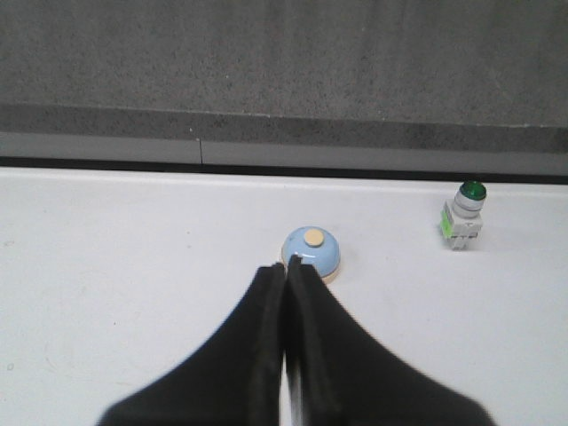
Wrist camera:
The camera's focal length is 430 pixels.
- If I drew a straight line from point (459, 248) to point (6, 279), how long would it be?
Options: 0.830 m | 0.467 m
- 0.467 m
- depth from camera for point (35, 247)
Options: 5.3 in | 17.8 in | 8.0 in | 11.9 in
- 17.8 in
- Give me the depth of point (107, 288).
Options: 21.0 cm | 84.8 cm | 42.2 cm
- 42.2 cm
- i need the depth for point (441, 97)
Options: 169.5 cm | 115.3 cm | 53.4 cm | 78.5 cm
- 53.4 cm
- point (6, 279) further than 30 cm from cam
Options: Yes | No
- Yes
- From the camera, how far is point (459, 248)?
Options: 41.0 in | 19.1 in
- 19.1 in
